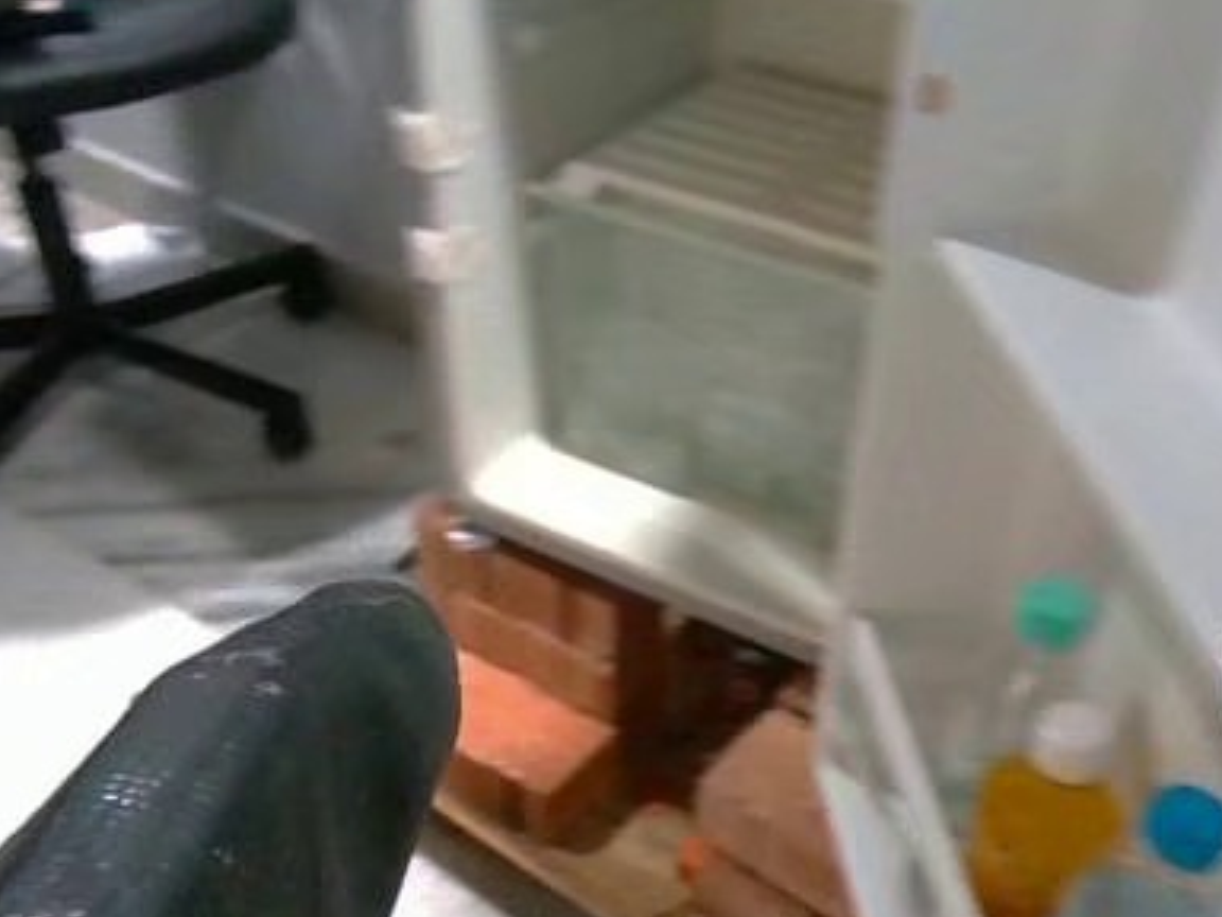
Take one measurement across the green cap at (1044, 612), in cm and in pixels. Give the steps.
Real span ≈ 3.3 cm
Opposite edges: (1016, 612), (1096, 612)
Span in pixels = 1096 - 1016 = 80 px
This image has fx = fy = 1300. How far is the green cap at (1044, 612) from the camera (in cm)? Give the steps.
Distance = focal length * real span / span in pixels = 1300 * 3.3 / 80 = 53.6 cm
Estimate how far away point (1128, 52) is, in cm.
47.2
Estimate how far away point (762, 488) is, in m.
0.934
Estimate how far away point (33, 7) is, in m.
1.027
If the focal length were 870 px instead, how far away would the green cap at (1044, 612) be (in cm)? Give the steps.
Distance = focal length * real span / span in pixels = 870 * 3.3 / 80 = 35.9 cm
